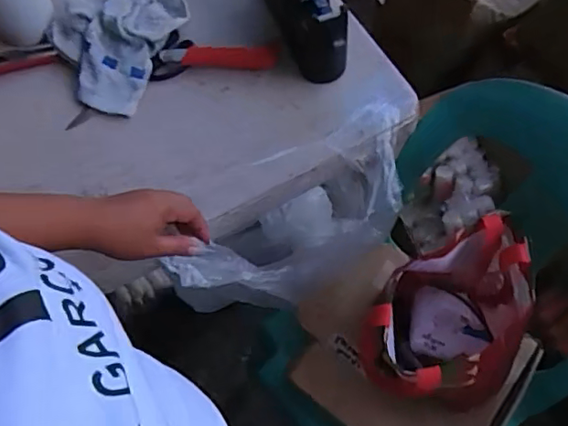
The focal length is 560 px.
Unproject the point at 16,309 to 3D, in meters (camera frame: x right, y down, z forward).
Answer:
(-0.100, 0.036, 0.212)

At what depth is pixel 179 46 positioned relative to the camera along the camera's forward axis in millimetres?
711

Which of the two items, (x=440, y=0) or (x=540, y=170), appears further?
(x=440, y=0)

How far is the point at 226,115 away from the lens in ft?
2.225

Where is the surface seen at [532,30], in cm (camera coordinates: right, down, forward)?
(54.6, -40.0, 120.1)

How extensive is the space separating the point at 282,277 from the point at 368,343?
0.804 feet

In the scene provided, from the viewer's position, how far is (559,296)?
112.5 cm

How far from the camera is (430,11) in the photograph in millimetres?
1320

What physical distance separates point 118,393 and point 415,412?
2.118 feet

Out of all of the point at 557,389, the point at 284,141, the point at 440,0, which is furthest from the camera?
the point at 440,0

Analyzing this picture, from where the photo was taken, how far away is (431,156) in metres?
0.782

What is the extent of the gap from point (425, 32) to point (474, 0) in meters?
0.197

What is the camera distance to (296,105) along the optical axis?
0.683 metres

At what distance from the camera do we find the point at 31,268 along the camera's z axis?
236 millimetres

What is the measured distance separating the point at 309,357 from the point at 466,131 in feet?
1.277

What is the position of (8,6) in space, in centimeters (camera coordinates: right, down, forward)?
(-31.7, -23.8, 64.9)

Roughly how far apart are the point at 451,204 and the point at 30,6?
0.863 m

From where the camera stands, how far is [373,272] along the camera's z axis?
871 millimetres

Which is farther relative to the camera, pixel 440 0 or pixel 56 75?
pixel 440 0

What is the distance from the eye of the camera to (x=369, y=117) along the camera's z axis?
0.669 metres

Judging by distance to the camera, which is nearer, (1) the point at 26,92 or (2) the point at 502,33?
(1) the point at 26,92

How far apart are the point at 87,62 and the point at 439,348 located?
568 millimetres

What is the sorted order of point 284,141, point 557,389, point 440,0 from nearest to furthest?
point 284,141 → point 557,389 → point 440,0
